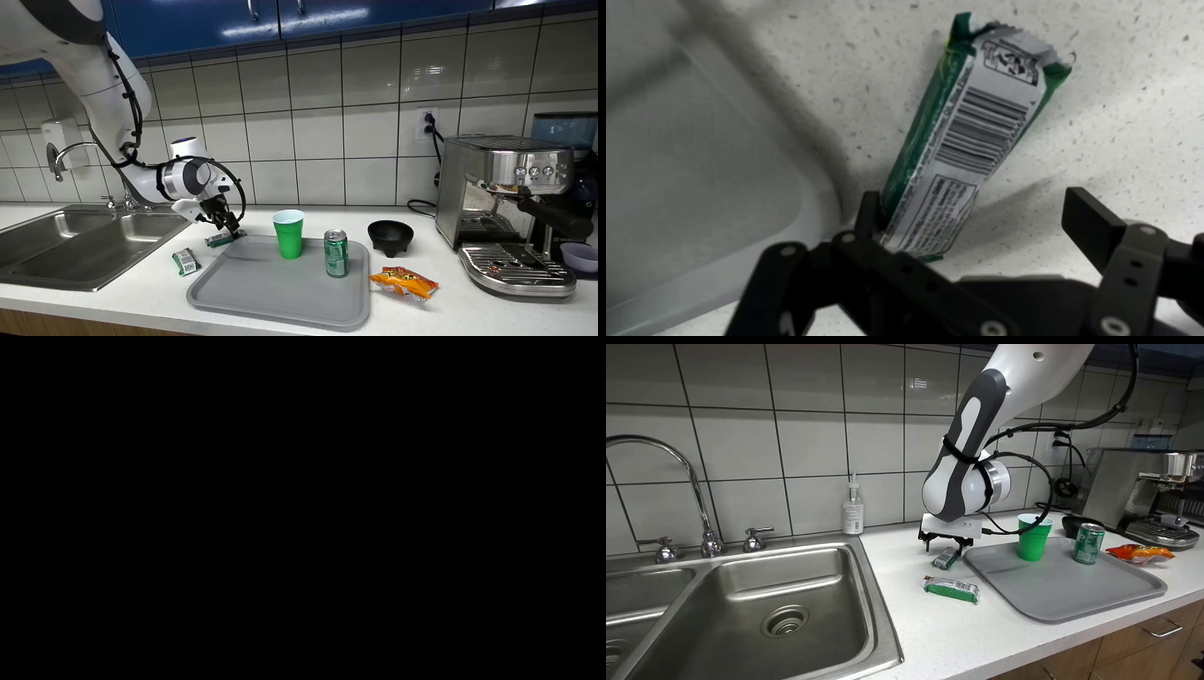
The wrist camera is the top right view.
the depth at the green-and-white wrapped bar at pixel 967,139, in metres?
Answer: ~0.129 metres
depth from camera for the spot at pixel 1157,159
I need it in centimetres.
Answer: ~17.4 centimetres
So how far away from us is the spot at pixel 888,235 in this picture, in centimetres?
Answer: ~15.1 centimetres
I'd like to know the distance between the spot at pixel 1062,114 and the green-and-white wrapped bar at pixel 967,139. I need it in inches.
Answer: ~2.2 inches
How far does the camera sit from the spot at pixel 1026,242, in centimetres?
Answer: ~20.5 centimetres
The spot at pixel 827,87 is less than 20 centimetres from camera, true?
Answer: yes
